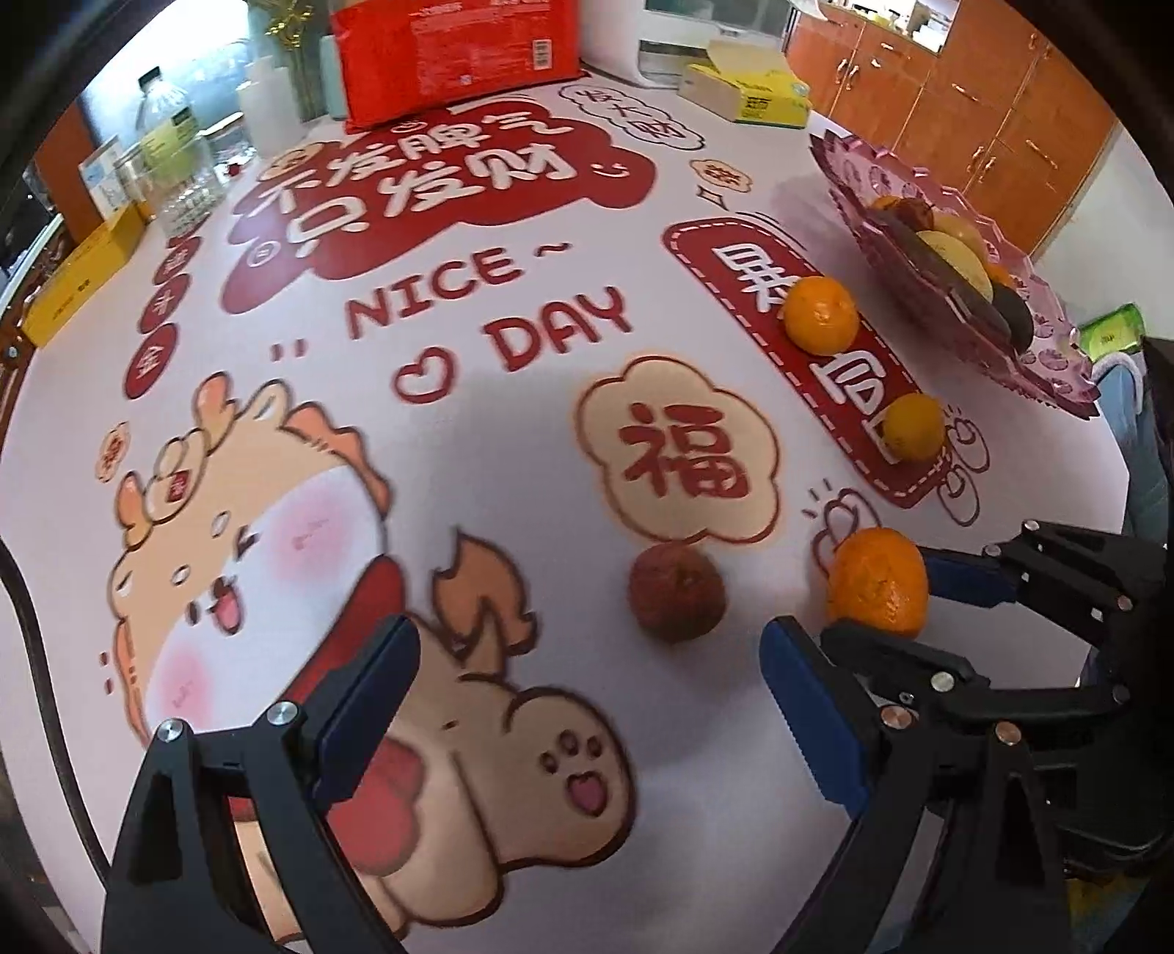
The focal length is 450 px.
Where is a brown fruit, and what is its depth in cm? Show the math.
Position in the image: (677, 593)
Edges: (630, 607), (722, 576)
Apparent size = sqrt((722 - 630)^2 + (607 - 576)^2) = 97 px
Physical size ≈ 3.0 cm
Depth = focal length * physical size / apparent size = 450 * 3.0 / 97 = 13.9 cm
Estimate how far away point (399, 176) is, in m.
0.252
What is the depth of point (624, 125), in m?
0.307
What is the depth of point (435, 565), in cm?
15.0
